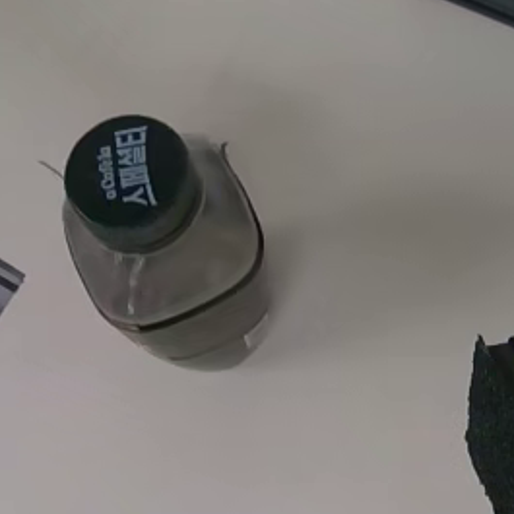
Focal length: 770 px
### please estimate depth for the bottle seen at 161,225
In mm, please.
227 mm

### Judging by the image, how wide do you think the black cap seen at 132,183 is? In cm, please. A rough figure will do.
4 cm

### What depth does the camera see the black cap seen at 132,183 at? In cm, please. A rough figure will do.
22 cm

